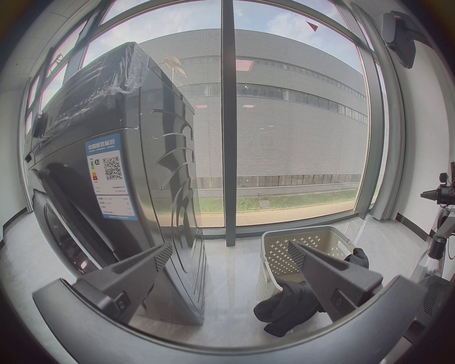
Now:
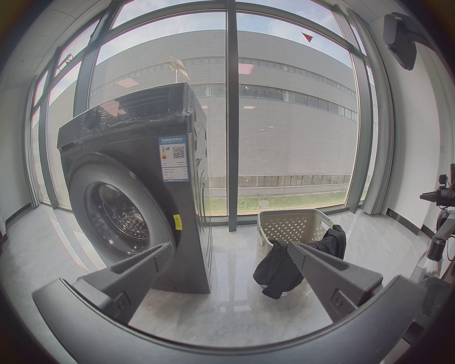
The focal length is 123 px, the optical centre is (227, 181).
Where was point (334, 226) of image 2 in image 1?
[355, 250]
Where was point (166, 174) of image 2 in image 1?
[103, 205]
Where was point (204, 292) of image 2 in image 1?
[195, 324]
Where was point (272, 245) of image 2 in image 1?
[281, 289]
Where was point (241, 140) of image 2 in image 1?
[240, 140]
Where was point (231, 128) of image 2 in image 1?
[228, 124]
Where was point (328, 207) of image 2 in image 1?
[337, 213]
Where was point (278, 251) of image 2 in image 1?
[289, 298]
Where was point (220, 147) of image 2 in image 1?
[215, 148]
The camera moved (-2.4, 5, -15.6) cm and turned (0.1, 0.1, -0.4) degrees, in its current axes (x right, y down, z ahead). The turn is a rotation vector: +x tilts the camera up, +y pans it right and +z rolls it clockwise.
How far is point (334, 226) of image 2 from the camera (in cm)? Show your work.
Match in image 1: (355, 250)
Lens distortion: too large to triangulate
Depth: about 43.8 cm
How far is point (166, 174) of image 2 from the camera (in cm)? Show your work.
Match in image 1: (103, 205)
Lens distortion: too large to triangulate
Depth: about 28.0 cm
